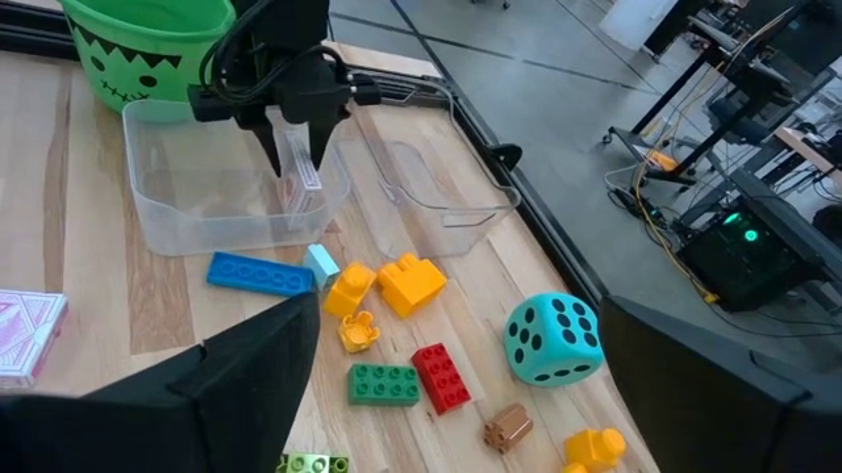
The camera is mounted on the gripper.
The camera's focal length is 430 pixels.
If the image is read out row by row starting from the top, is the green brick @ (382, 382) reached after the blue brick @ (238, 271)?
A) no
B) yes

B

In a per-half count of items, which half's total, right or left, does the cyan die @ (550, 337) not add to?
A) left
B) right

A

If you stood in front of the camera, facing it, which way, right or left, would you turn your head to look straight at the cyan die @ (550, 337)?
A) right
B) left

B

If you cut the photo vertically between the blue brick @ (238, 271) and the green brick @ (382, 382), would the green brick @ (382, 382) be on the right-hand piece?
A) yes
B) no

A

